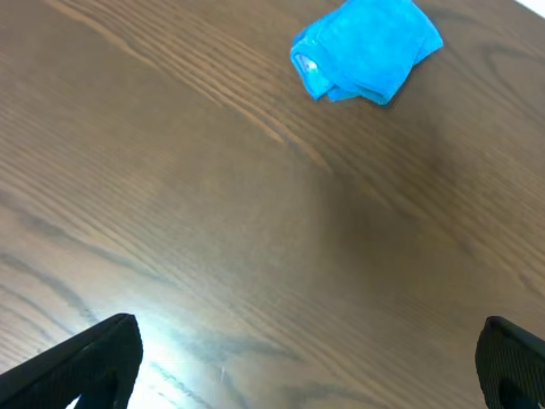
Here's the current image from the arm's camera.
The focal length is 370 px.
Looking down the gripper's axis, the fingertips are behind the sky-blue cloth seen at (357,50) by 347 mm.
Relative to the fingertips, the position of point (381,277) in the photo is higher.
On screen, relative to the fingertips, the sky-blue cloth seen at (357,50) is higher.
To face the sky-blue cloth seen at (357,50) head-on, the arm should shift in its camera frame up.
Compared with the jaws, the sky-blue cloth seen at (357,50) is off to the right.
